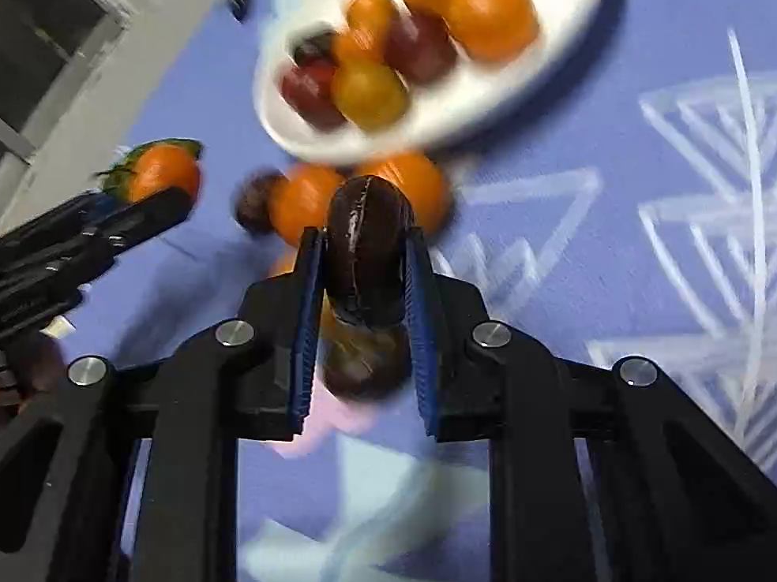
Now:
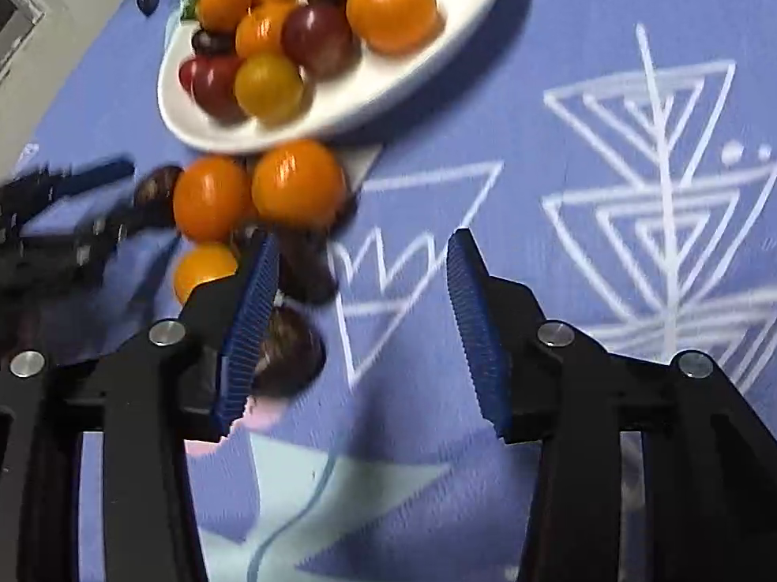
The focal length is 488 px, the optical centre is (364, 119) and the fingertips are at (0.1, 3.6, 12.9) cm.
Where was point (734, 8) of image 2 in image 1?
out of view
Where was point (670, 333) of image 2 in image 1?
[755, 352]
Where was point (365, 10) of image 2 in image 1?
[463, 18]
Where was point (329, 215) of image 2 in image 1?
[429, 223]
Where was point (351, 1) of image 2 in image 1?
[449, 9]
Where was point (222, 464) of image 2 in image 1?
[308, 465]
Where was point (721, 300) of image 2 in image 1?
out of view
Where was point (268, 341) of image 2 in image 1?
[362, 347]
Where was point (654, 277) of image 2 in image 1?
[742, 293]
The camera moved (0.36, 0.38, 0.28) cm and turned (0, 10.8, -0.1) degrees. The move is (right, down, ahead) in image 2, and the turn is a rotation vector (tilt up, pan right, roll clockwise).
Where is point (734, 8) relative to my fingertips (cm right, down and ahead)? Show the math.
Match in image 1: out of view, so can't triangulate
Depth by eye ≈ 17.0 cm
Right of the camera ≈ 16.8 cm
Down from the camera ≈ -5.0 cm
Offset = (right, down, depth) − fingertips = (16.8, -5.0, 17.0) − (0.1, 3.6, 12.9) = (16.7, -8.6, 4.1) cm
Between the fingers? no
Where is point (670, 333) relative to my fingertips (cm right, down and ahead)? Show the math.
Match in image 1: (755, 352)
Lens distortion: too large to triangulate
Depth by eye ≈ 11.4 cm
Right of the camera ≈ 9.1 cm
Down from the camera ≈ 6.4 cm
Offset = (right, down, depth) − fingertips = (9.1, 6.4, 11.4) − (0.1, 3.6, 12.9) = (9.0, 2.8, -1.5) cm
Between the fingers? no
